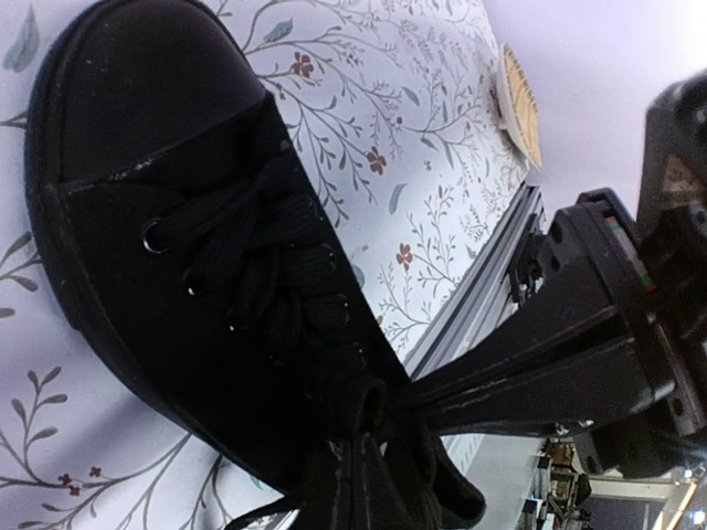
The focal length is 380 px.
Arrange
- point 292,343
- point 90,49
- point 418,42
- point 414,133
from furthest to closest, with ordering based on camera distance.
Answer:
point 418,42, point 414,133, point 292,343, point 90,49

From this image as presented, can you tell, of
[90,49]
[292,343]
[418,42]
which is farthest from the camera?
[418,42]

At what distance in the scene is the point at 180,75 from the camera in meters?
0.081

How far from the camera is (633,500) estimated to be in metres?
2.286

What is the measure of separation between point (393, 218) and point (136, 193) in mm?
174

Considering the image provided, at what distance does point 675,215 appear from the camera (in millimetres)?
54

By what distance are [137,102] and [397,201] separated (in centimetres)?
18.1

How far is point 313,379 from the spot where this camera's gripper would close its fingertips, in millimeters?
24

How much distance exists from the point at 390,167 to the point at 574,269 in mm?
152

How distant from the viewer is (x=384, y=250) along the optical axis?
0.223 meters

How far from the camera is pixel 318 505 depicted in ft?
0.204

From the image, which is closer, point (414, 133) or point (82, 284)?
point (82, 284)

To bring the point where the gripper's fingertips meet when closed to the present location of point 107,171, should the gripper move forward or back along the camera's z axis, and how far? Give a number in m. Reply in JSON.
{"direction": "back", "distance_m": 0.020}

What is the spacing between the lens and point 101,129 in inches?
2.78

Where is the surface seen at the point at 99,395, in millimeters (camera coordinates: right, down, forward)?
(-80, 43, 96)

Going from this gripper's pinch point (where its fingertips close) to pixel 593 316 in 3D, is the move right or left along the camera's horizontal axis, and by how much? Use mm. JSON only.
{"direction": "right", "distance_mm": 69}

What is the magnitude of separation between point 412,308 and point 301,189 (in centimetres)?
15.7

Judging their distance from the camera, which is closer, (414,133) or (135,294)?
(135,294)

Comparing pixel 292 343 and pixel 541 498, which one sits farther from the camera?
pixel 541 498

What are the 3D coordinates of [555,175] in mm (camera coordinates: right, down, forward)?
(386, -160, 627)

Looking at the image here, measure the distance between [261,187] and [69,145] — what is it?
0.050 metres

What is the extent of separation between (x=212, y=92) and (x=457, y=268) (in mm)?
259

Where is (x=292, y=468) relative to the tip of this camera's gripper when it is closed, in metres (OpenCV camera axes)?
(-0.021, 0.021, 0.024)

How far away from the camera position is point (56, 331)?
0.289ft

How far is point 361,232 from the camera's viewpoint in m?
0.207

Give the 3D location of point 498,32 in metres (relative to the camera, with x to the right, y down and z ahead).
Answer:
(0.258, -0.394, 0.537)

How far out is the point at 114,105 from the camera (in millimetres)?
71
